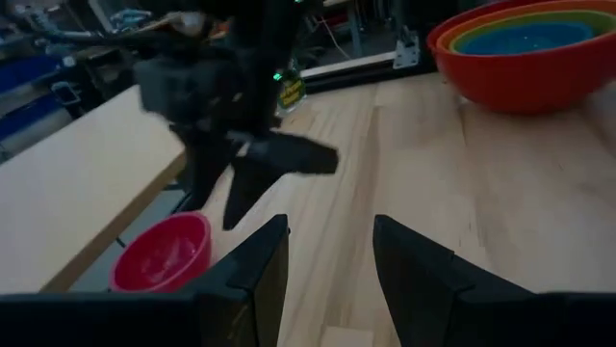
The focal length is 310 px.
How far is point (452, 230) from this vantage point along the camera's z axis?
12.24 inches

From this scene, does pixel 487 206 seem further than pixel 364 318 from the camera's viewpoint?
Yes

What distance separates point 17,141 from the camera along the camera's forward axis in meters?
3.69

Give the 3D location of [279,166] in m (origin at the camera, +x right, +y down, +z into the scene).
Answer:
(-0.021, -0.007, 0.213)

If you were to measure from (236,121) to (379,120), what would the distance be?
0.35m

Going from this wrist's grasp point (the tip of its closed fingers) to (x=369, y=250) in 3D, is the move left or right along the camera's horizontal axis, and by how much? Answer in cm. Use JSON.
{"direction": "right", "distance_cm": 5.1}

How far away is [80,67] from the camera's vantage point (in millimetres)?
3100

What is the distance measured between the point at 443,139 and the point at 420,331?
406mm

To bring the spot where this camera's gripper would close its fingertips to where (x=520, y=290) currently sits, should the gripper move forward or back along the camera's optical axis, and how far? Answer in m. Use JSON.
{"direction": "back", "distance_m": 0.048}

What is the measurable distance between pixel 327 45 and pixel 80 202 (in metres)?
3.31

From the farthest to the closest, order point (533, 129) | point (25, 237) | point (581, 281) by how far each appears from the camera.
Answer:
1. point (25, 237)
2. point (533, 129)
3. point (581, 281)

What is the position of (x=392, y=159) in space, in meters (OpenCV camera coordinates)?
(0.114, -0.024, 0.436)

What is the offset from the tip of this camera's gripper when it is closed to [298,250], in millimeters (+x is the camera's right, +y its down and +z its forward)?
(-23, 64, 244)

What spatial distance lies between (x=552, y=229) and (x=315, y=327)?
0.23 meters

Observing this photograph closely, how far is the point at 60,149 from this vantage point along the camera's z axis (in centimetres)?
84.3

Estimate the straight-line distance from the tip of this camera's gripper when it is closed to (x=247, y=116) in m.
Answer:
0.15

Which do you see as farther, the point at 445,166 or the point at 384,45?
the point at 384,45

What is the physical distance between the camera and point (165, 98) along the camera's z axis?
0.660 ft

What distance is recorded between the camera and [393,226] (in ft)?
0.31

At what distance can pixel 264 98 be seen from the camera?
0.24 meters

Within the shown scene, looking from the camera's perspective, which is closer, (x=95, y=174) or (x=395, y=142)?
(x=395, y=142)

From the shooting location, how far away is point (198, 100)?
192 mm

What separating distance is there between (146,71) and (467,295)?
21.9 centimetres

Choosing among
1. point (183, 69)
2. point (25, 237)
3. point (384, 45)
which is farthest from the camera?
point (384, 45)

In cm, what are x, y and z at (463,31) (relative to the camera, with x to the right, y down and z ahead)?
(25.2, -23.8, 50.7)

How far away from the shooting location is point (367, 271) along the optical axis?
0.30 meters
